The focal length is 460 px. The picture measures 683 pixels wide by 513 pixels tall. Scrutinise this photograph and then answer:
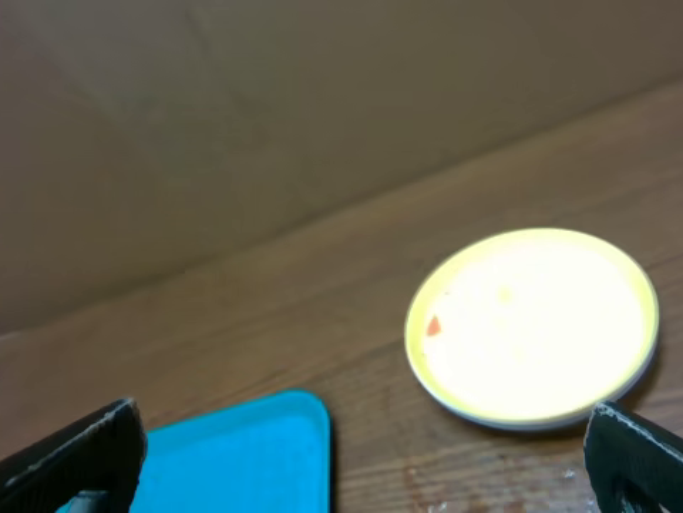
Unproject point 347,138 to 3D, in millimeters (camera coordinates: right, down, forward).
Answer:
(9, -147, 577)

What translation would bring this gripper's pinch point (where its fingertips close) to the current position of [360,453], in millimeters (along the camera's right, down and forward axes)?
(11, 117, 259)

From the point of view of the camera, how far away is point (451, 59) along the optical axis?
513 mm

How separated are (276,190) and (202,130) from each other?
0.119m

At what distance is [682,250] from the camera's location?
0.352 metres

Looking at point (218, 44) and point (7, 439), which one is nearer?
point (218, 44)

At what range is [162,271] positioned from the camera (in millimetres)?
721

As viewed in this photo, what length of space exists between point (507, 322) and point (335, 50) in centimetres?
34.4

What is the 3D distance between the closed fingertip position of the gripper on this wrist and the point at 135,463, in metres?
0.046

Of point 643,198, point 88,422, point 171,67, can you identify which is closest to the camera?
point 88,422

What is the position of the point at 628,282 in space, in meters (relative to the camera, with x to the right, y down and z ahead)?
(0.207, 0.019, 0.322)

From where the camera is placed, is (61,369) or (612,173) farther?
(61,369)

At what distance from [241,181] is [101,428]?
0.553m

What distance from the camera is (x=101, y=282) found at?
2.449ft

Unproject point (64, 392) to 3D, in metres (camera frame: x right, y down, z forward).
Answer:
(-0.355, 0.175, 0.608)

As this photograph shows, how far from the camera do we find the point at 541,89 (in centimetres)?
53.3

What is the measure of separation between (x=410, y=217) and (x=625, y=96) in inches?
11.71

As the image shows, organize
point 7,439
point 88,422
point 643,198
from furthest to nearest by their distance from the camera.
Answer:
point 7,439 → point 643,198 → point 88,422

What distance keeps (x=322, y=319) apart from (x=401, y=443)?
0.572ft

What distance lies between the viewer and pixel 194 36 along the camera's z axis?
49.7 centimetres

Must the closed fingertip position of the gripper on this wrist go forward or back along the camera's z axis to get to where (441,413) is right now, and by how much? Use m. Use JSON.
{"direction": "forward", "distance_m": 0.252}

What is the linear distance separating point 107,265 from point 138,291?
59mm

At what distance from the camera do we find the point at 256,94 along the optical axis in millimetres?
540

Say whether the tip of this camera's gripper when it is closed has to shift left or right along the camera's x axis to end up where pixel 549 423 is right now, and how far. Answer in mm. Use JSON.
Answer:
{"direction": "right", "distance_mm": 127}

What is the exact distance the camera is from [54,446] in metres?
0.073

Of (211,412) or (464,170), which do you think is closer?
(211,412)

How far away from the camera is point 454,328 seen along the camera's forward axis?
1.276ft
